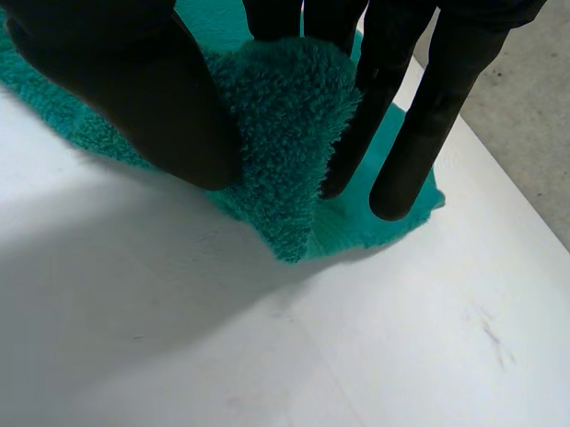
> Does the point at 27,185 sit beyond the 6 centimeters mark from the camera? (yes/no)
yes
> Identify whichever of the point at 51,377 and the point at 250,381 lies farther from the camera.
the point at 250,381
> From the camera, how far is the point at 62,407 in cm?
10.8 centimeters
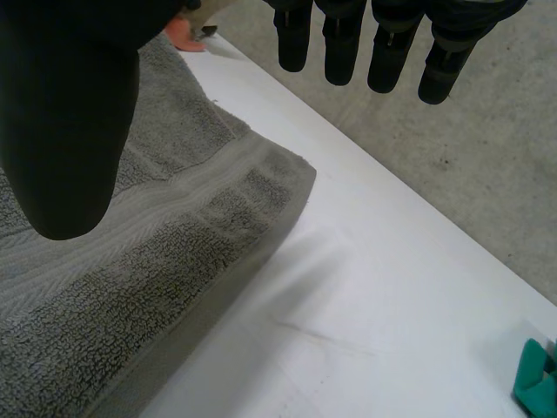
> Does the point at 211,125 sit beyond the 30 centimeters mark from the camera? (yes/no)
yes
> Identify whichever of the point at 28,398 and the point at 382,405 lies farther from the camera.
the point at 382,405
> From the camera, how far is the point at 243,38 in cm?
79.6 centimeters
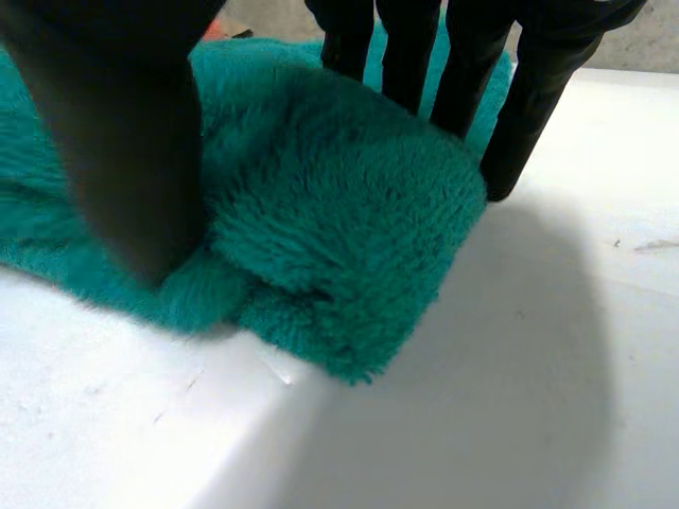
> Does the point at 649,87 sit beyond the 17 centimeters mark from the camera? (yes/no)
yes
